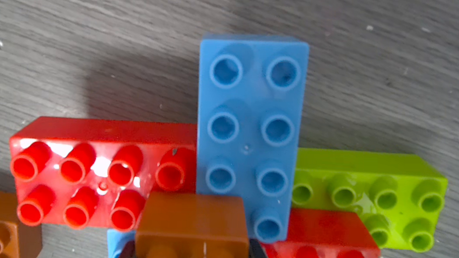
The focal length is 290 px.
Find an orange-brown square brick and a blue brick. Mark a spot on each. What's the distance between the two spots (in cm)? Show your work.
Orange-brown square brick: pixel (192, 222), depth ≈ 8.1 cm
Blue brick: pixel (251, 130), depth ≈ 8.6 cm
Difference in the image plane ≈ 2.9 cm
Depth difference = 8.6 − 8.1 = 0.5 cm
Straight-line distance = √(difference in the image plane² + depth difference²) = √(2.9² + 0.5²) = 2.9 cm
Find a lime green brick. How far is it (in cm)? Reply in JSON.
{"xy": [376, 189], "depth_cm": 10.3}
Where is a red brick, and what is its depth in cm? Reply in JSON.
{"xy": [98, 166], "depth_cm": 10.4}
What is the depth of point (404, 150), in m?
0.12
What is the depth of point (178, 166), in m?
0.09
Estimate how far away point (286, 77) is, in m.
0.08
